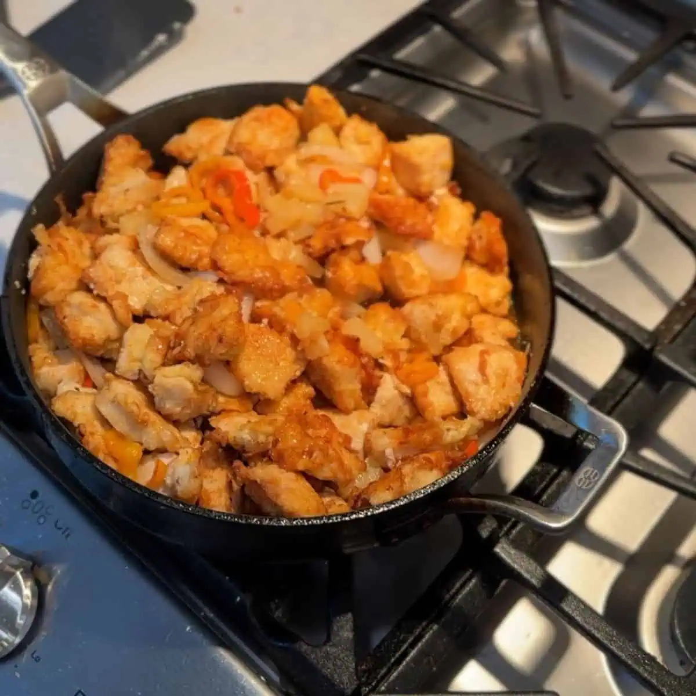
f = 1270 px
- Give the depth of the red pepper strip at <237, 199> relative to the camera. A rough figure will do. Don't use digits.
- twenty-nine inches
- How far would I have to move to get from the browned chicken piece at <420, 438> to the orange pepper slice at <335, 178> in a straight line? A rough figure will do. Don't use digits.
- seven inches
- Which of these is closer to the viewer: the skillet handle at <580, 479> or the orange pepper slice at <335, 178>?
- the skillet handle
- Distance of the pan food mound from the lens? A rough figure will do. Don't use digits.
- twenty-seven inches
